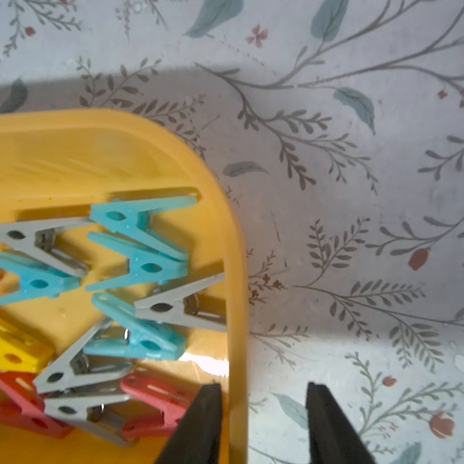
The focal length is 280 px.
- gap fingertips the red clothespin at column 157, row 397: 8.1 cm
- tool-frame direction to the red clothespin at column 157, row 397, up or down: down
